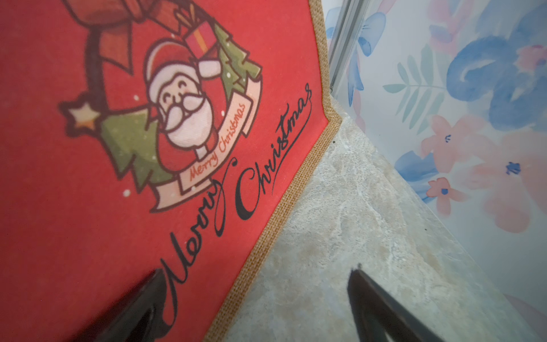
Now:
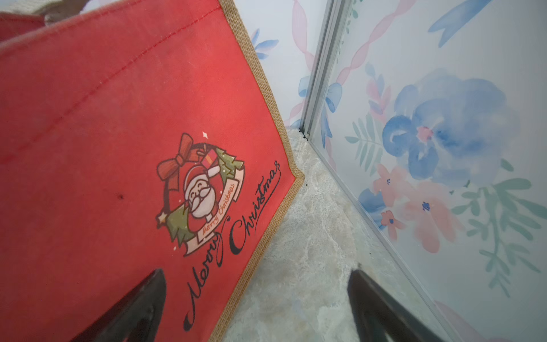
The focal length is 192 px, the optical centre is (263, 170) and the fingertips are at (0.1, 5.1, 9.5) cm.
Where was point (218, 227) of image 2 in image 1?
[217, 173]
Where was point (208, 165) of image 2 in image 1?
[200, 52]
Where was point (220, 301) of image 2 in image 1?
[219, 288]
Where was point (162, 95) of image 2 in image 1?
out of view
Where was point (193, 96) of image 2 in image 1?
out of view
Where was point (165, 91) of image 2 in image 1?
out of view
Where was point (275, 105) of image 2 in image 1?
out of view
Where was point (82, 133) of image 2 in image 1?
out of view
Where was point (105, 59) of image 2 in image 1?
out of view
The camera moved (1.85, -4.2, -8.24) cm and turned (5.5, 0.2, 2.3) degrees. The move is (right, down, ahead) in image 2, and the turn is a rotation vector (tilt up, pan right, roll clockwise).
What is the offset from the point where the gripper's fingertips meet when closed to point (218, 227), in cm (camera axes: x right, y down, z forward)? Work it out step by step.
In image 1: (217, 173)
Lens distortion: small, but non-square pixels can throw off triangulation
Depth ≈ 20.5 cm
Right of the camera ≈ -4.8 cm
Down from the camera ≈ 5.7 cm
From the fingertips = (right, down, depth) - fingertips = (-4.8, 5.7, 20.5) - (0.1, 5.1, 9.5) = (-4.9, 0.6, 11.0) cm
Would the fingertips close on that exact spot? no
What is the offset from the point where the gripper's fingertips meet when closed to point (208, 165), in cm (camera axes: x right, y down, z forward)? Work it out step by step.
In image 1: (200, 52)
Lens distortion: small
With the camera's turn undone = (200, 52) rotated by (-5.5, -0.2, -2.3) degrees = (198, 78)
Parallax in y = 78 - 165 = -87 px
Pixels from centre = 78 - 170 = -92 px
Depth = (focal length * move down - pixels from centre * move ahead) / parallax = (192 * (-4.2) - (-92) * (-8.24)) / (-87) = (-806.4 - 758.08) / (-87) = -1564.48 / (-87) = 18.0 cm
Right of the camera = (x - centre x) * depth / focal length = (208 - 263) * 18.0 / 192 = -5.2 cm
Down from the camera = (y - centre y) * depth / focal length = (165 - 170) * 18.0 / 192 = -0.5 cm
From the fingertips = (right, down, depth) - fingertips = (-5.2, -0.5, 18.0) - (0.1, 5.1, 9.5) = (-5.3, -5.6, 8.5) cm
Would the fingertips close on that exact spot? no
